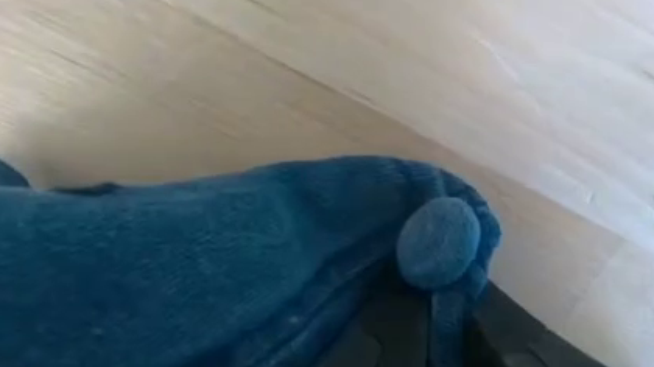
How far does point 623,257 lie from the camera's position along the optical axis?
94mm

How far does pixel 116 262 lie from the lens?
0.086m

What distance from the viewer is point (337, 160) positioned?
95 mm

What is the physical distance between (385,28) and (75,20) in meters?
0.052

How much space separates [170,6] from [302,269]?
50 millimetres

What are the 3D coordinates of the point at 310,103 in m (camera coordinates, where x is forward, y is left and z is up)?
(0.092, 0.003, 0.014)

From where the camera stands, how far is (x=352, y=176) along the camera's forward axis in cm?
9.4

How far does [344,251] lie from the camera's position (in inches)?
3.70

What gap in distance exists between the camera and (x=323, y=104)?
9.2cm

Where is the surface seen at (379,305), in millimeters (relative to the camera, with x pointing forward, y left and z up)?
(83, -9, -20)

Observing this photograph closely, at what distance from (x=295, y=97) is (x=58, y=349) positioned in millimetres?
56

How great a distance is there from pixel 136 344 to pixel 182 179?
1.22 inches

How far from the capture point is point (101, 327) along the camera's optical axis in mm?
84

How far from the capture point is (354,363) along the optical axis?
0.065 m

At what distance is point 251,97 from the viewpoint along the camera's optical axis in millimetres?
93

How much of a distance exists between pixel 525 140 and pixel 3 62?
0.093 meters

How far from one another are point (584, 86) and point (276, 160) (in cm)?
5.7

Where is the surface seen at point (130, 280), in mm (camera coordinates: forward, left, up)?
(86, 32, -16)
